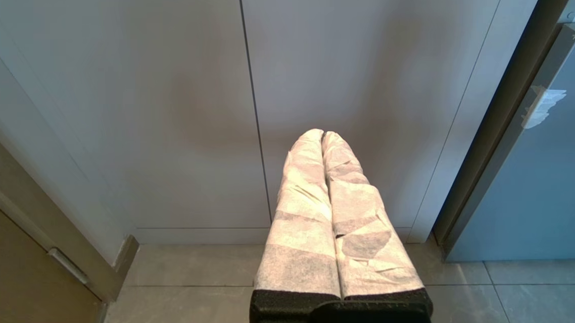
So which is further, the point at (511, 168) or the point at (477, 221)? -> The point at (477, 221)
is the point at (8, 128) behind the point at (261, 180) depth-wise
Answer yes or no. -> No
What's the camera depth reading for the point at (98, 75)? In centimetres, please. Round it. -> 67cm
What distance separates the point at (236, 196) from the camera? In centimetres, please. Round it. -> 96cm
